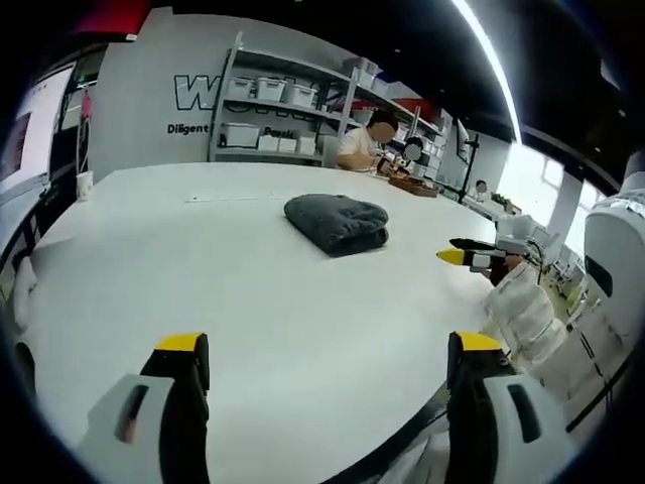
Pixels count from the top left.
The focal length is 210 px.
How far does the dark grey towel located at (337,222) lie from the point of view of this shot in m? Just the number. 0.39
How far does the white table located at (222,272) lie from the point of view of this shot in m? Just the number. 0.27
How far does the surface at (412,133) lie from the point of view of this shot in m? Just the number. 3.50
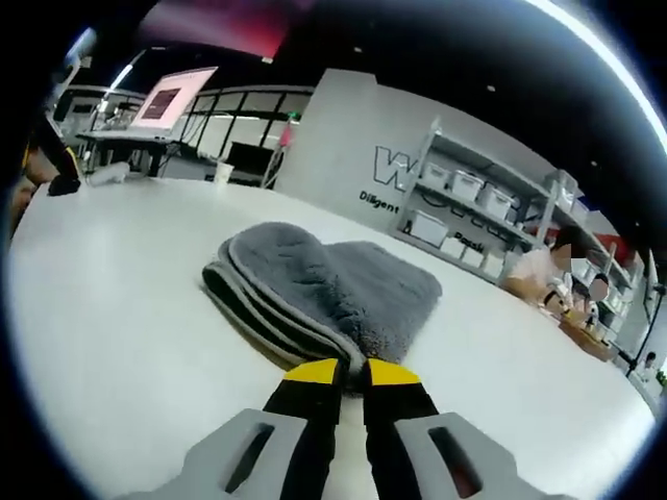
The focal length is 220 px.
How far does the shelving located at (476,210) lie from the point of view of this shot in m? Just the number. 1.86
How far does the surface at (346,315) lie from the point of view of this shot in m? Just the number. 0.15
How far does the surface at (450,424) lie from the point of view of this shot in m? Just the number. 0.05
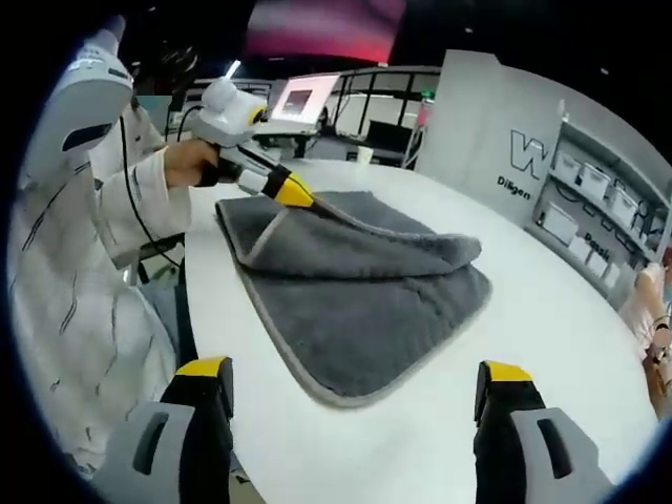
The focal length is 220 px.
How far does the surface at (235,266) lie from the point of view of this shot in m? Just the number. 0.24
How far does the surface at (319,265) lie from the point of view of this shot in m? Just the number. 0.24
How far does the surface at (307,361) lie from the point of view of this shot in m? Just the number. 0.15
